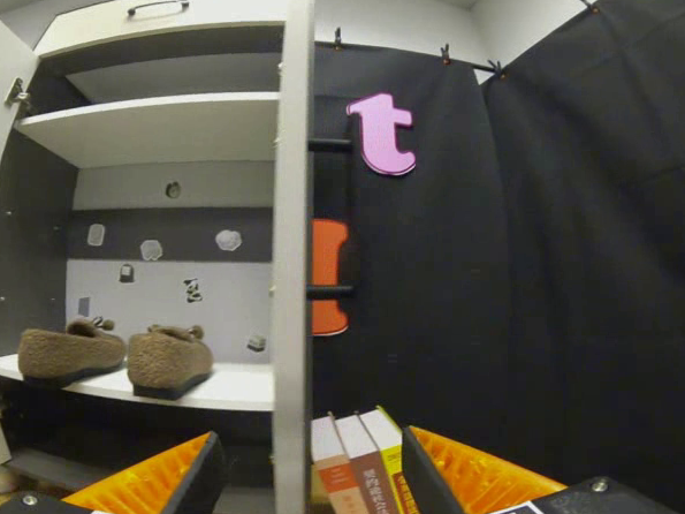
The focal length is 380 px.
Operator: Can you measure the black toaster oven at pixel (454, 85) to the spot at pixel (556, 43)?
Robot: I don't see any black toaster oven in this image.
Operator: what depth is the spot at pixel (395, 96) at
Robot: 1003 millimeters
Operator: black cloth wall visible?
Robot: yep
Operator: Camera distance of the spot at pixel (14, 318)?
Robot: 454 millimeters
